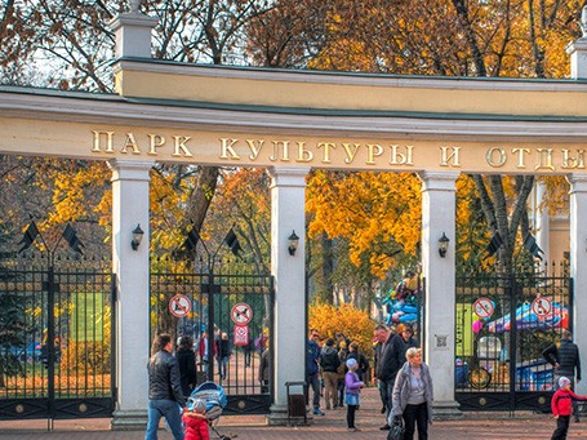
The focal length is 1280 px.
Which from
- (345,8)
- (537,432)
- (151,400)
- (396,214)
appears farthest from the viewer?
(396,214)

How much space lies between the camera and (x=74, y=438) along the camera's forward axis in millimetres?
20398

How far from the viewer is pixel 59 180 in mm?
32029

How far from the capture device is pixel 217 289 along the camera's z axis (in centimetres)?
2293

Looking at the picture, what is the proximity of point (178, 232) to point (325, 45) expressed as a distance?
6.14m

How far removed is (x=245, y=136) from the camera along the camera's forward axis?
74.3ft

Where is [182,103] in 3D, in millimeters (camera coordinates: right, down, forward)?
(-1913, -2002, 22005)

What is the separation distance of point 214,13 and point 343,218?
889 cm

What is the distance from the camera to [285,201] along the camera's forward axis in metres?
23.0

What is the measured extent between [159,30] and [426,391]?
1643 cm

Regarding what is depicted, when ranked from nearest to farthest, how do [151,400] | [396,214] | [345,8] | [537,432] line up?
[151,400] < [537,432] < [345,8] < [396,214]

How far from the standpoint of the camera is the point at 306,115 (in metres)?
22.6

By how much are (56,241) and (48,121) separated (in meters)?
22.8

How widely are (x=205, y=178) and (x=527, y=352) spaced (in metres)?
8.83

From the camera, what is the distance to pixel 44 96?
2105 cm

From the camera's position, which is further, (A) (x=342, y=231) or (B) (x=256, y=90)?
(A) (x=342, y=231)

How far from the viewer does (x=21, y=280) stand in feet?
70.4

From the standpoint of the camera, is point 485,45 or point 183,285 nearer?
point 183,285

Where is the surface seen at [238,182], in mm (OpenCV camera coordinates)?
(-1945, -1313, 44775)

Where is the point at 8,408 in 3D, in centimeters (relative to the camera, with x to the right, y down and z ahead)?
(-468, 309, 2101)

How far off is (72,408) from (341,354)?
9.77 m

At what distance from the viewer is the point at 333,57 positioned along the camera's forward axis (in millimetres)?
33537
